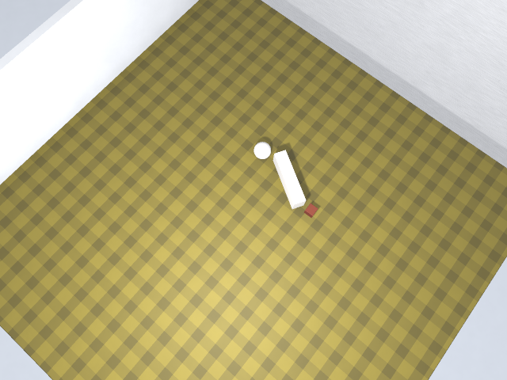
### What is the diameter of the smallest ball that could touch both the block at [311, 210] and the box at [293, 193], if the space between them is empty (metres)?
0.011

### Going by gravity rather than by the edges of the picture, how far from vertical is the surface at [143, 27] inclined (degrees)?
0

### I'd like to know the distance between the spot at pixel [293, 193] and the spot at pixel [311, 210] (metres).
0.062

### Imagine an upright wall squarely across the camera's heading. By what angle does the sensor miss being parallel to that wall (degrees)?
73

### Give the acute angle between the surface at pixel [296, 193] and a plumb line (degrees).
90

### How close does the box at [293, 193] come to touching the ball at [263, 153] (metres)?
0.012

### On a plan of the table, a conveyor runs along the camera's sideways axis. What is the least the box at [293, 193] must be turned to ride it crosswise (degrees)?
21

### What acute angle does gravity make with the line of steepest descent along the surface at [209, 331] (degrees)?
90

